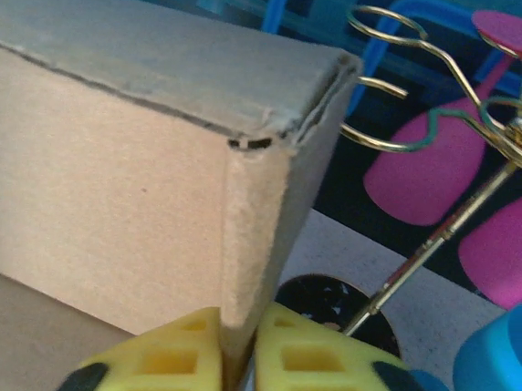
(1) Do the fingers need to come up or go down in the wrist cam's view to aim at the box at pixel (x=94, y=171)?
Solution: up
(2) Tell the distance of the fingers tips to the black disc at pixel (x=321, y=303). I need it in inches.
Solution: 13.2
(3) Find the left/right offset of the box at pixel (x=94, y=171) relative to the tips of the gripper. I need it in inches. Count right as positive.
Solution: -1.7
(4) After a 0.7 inches push forward along its pointing axis, is the end effector still shy of the box at pixel (x=94, y=171)?
Solution: Yes.
